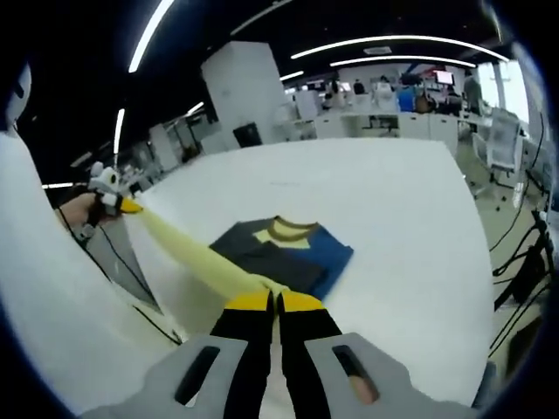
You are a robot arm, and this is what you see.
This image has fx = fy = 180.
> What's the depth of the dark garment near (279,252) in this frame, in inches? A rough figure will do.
15 inches
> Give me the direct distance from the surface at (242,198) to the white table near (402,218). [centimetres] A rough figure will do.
54 centimetres
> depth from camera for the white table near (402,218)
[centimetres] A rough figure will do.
36 centimetres
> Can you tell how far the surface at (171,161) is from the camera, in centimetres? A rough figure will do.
583 centimetres
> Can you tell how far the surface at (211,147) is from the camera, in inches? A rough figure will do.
87 inches
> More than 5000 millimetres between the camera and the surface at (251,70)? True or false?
False
